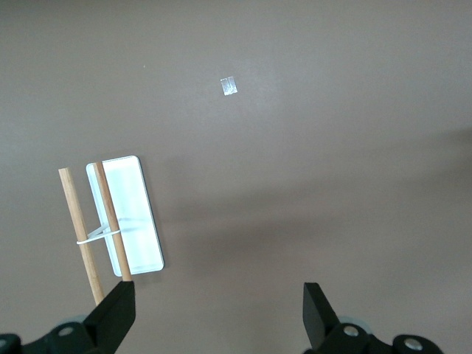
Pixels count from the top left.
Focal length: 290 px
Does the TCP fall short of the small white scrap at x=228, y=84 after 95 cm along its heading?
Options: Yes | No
No
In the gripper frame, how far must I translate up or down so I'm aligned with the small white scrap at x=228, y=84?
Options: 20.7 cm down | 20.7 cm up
20.7 cm up
